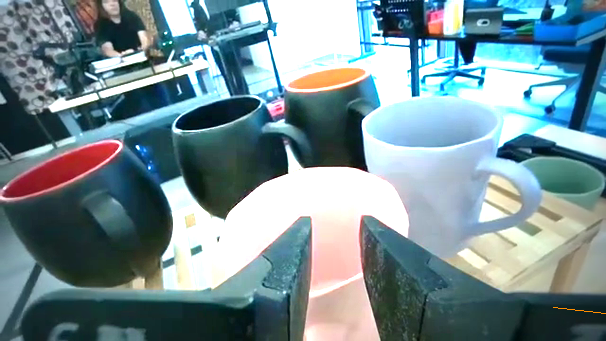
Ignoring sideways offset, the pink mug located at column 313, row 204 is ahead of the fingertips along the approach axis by 2.2 inches.
